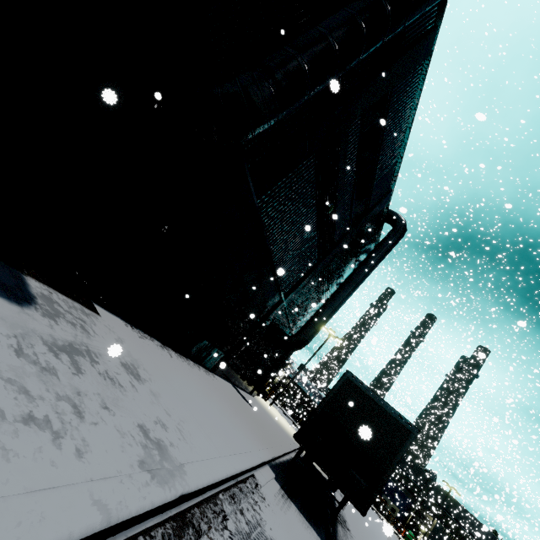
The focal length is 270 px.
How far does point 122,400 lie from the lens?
3.72 m

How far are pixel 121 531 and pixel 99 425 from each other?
3.17 ft

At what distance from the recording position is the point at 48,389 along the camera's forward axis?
2.67 m

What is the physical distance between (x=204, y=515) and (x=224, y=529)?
0.60 meters

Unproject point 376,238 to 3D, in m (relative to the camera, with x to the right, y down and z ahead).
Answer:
(8.36, -2.48, 21.14)

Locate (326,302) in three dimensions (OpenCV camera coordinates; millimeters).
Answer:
(3517, 2006, 16672)

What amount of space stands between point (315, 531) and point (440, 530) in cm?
4716

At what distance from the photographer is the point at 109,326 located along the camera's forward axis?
18.8ft

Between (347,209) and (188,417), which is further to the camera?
(347,209)

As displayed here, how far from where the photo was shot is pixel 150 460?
10.4 ft

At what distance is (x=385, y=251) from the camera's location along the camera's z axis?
1794cm

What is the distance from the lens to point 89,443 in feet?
8.34

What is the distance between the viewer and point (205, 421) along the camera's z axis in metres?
6.02

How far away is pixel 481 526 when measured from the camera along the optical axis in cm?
4250

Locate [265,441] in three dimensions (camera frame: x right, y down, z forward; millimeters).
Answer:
(-172, 6359, 10000)

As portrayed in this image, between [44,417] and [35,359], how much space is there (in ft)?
2.62

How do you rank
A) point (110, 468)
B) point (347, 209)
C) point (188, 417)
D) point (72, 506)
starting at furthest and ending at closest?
point (347, 209) → point (188, 417) → point (110, 468) → point (72, 506)

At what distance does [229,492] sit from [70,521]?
145 inches

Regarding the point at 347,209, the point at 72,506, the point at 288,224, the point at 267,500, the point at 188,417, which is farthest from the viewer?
the point at 347,209

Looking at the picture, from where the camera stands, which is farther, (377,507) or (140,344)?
(377,507)

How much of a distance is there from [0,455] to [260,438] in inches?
368

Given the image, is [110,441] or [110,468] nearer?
[110,468]

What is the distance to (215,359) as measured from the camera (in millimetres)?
12609
